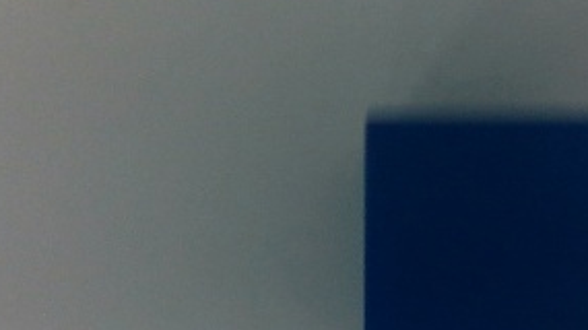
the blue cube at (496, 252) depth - 6.6 inches
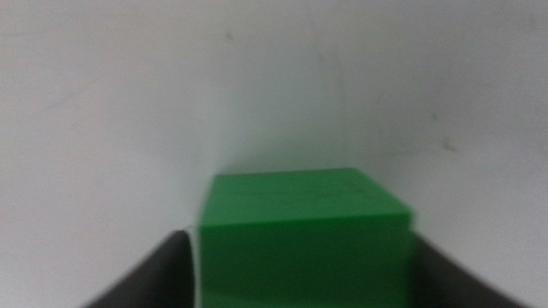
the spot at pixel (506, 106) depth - 5.6 inches
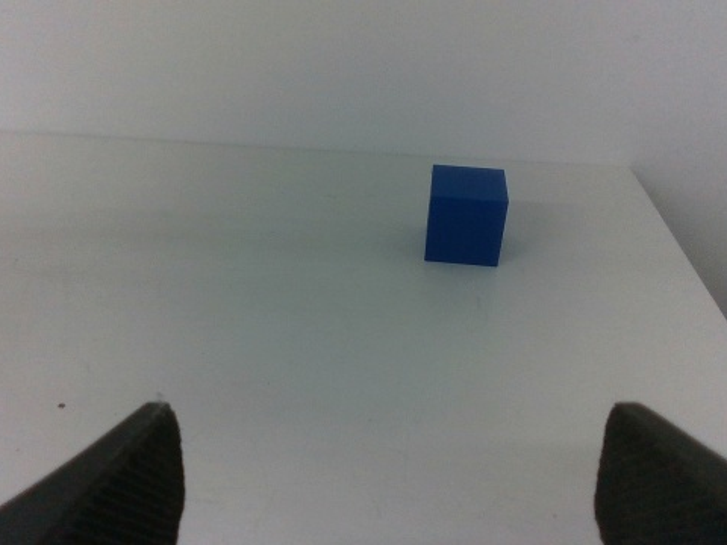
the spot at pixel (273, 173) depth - 23.3 inches
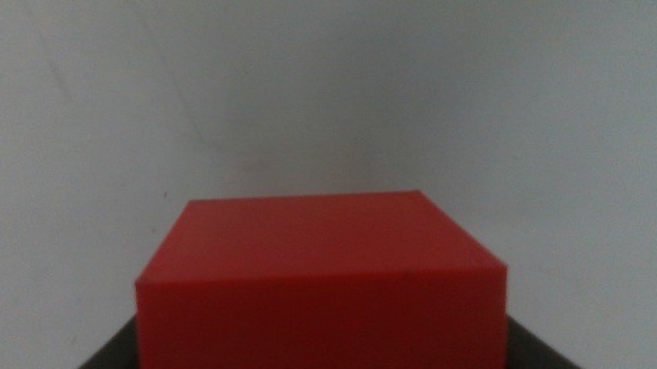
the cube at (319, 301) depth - 3.5 inches
